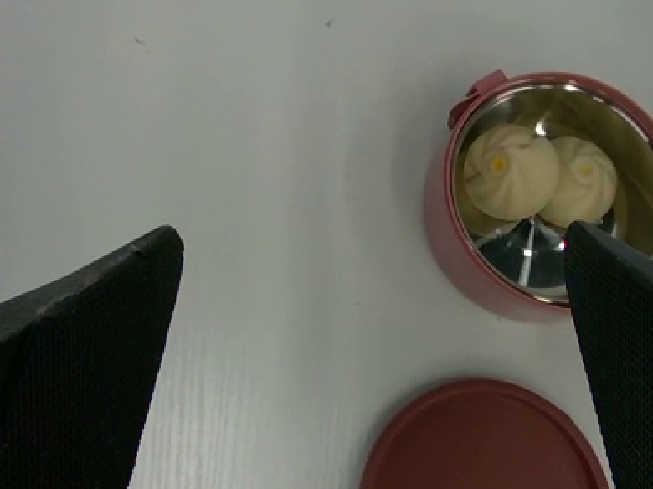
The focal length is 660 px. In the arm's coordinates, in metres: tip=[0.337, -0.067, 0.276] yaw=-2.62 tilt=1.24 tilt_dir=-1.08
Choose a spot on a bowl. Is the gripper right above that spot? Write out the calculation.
Bowl: pixel (521, 255)
Going straight down, the gripper lands at: (324, 340)
Error right in the image ≈ 0.124 m
Error up in the image ≈ 0.052 m
Image right, in the arm's axes = (cos(yaw), sin(yaw)) = (cos(-2.62), sin(-2.62)) = (-0.867, -0.498)
Image up, in the arm's axes = (-sin(yaw), cos(yaw)) = (0.498, -0.867)
Move = error right × image right + error up × image up = 0.124 × (-0.867, -0.498) + 0.052 × (0.498, -0.867) = (-0.082, -0.107) m
New position = tip + move = (0.337, -0.067) + (-0.082, -0.107) = (0.255, -0.174) m
Distance to move = √((-0.082)² + (-0.107)²) = 0.135 m
Lined up (within 0.02 m)? 0.135 ≥ 0.02, so no
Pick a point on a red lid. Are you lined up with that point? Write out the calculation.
Red lid: pixel (481, 463)
Going straight down, the gripper lands at: (324, 340)
Error right in the image ≈ 0.092 m
Error up in the image ≈ -0.068 m
Image right, in the arm's axes = (cos(yaw), sin(yaw)) = (cos(-2.62), sin(-2.62)) = (-0.867, -0.498)
Image up, in the arm's axes = (-sin(yaw), cos(yaw)) = (0.498, -0.867)
Move = error right × image right + error up × image up = 0.092 × (-0.867, -0.498) + (-0.068) × (0.498, -0.867) = (-0.114, 0.013) m
New position = tip + move = (0.337, -0.067) + (-0.114, 0.013) = (0.223, -0.054) m
Distance to move = √((-0.114)² + 0.013²) = 0.115 m
Lined up (within 0.02 m)? 0.115 ≥ 0.02, so no
